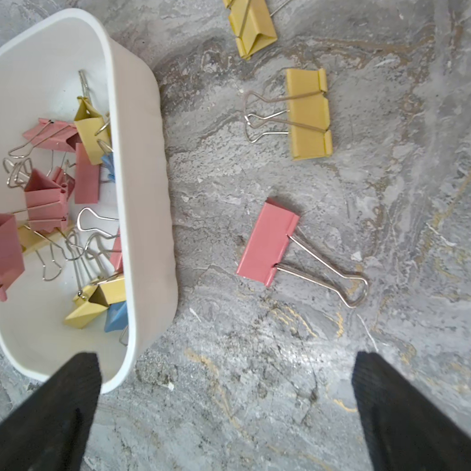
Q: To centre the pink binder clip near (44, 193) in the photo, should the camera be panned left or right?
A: left
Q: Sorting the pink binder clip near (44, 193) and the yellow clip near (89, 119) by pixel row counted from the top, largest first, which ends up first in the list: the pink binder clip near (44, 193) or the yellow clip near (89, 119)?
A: the pink binder clip
